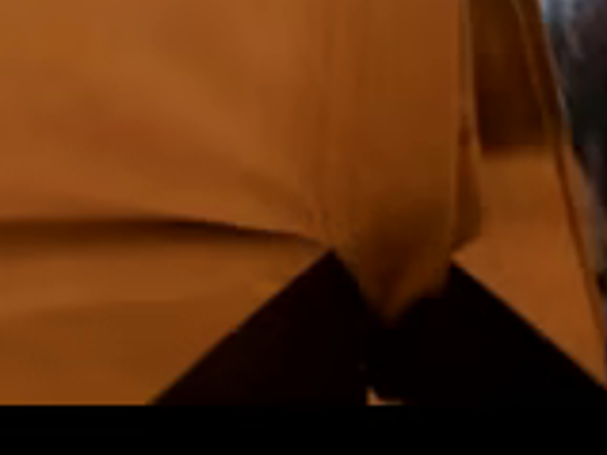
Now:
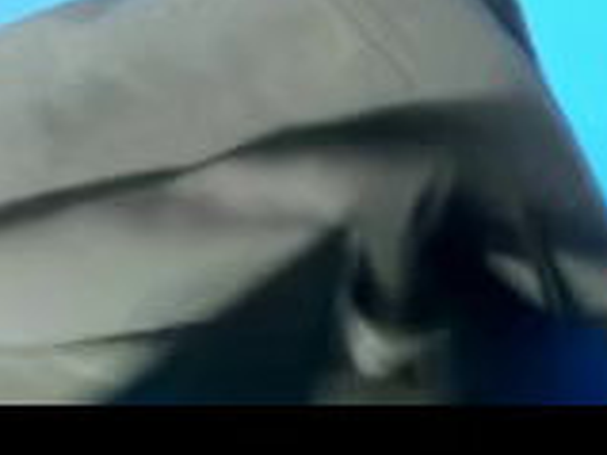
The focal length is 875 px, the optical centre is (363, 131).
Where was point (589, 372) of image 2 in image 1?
on the gripper
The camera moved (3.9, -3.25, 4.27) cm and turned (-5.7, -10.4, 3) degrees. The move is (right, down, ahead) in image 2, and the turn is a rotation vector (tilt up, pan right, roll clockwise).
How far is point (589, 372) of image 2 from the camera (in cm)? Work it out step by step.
Match in image 1: it moves with the camera, so can't triangulate
Estimated depth ≈ 10.4 cm
